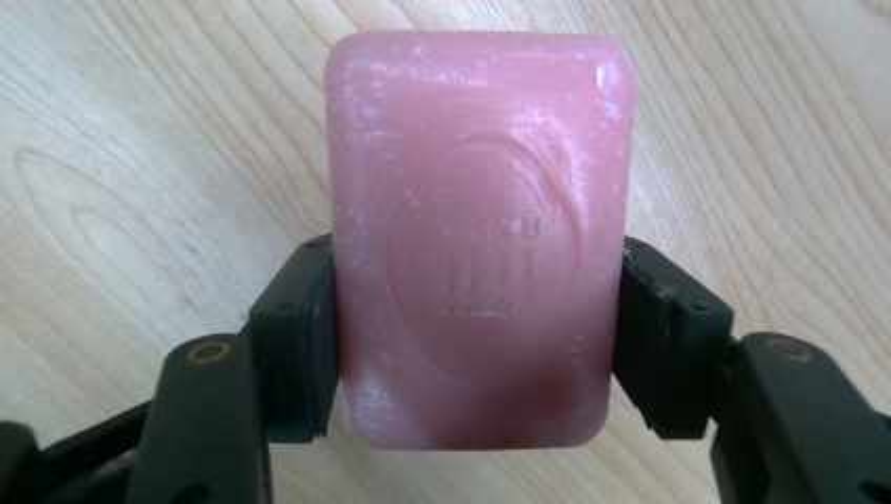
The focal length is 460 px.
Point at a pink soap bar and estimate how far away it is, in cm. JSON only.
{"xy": [480, 118], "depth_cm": 6.7}
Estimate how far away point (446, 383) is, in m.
0.078
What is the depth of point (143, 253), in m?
0.142
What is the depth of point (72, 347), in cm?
14.8
